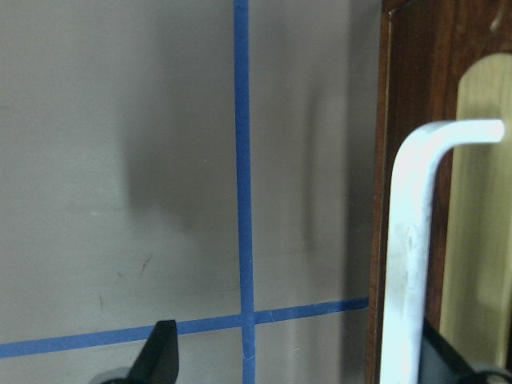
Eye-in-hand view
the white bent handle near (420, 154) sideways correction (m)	right by 0.045
